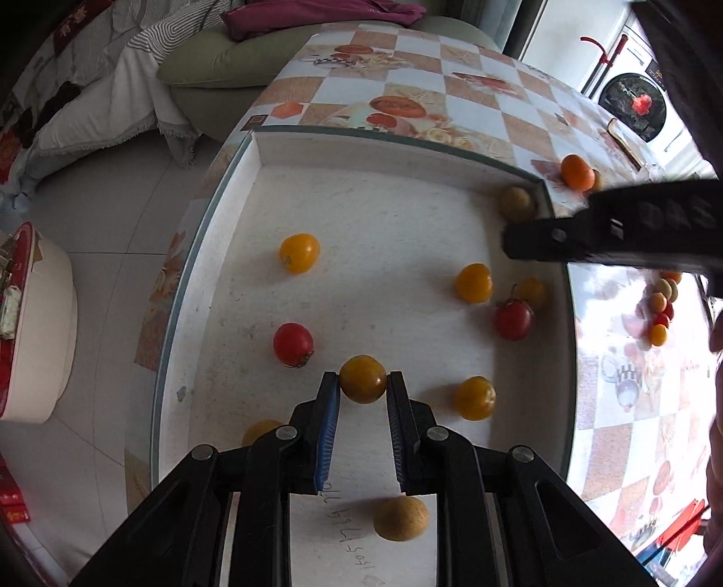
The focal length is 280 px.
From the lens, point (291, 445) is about 7.0 centimeters away.
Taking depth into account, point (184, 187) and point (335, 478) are 111.5 centimeters apart.
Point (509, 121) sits 22.3 centimeters from the camera.
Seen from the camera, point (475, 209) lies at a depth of 17.7 centimeters.
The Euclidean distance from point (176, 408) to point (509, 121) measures 37.7 centimeters.
